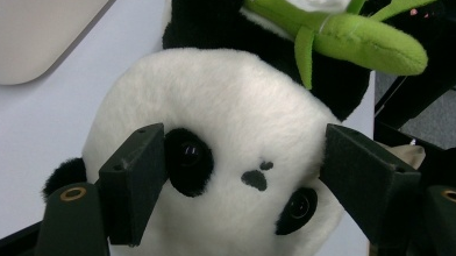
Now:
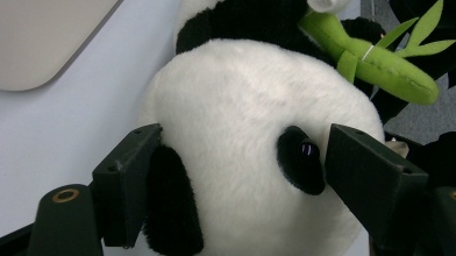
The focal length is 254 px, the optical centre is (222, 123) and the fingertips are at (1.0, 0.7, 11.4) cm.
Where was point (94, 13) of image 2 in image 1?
[89, 6]
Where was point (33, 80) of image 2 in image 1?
[26, 74]
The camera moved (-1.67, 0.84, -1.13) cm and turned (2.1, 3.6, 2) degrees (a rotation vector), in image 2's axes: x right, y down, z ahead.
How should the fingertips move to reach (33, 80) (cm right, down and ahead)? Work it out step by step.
Same point in image 1: (26, 74)
Lens distortion: small
Corrected for the turn = (26, 74) rotated by (-2.1, -3.6, -2) degrees = (-1, 89)
Parallax in x = -1 - 33 = -34 px
Pixels from centre = -1 - 222 = -223 px
Depth = (focal length * move right - pixels from centre * move ahead) / parallax = (254 * (-1.67) - (-223) * (-1.13)) / (-34) = (-424.18 - 251.99) / (-34) = -676.17 / (-34) = 19.9 cm
Right of the camera: about -15.0 cm
Down from the camera: about -3.4 cm
Offset = (right, down, depth) - fingertips = (-15.0, -3.4, 19.9) - (1.0, 0.7, 11.4) = (-16.0, -4.1, 8.5) cm
Between the fingers? no
